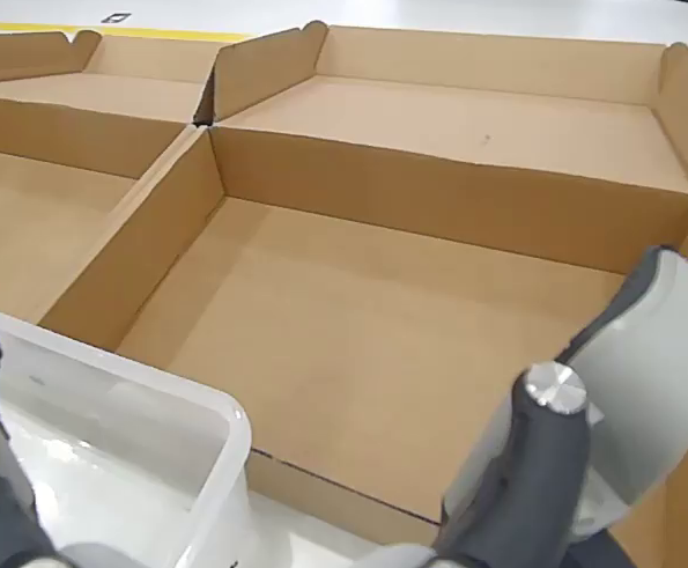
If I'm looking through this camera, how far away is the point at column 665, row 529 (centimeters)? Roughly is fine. Approximately 26 centimeters.
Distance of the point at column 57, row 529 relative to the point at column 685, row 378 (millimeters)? It's about 300 millimeters.
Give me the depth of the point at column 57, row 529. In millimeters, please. 280 millimeters, roughly.
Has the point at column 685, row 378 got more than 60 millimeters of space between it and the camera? Yes.
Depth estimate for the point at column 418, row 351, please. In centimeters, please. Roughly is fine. It's 34 centimeters away.
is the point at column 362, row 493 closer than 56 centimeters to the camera Yes.
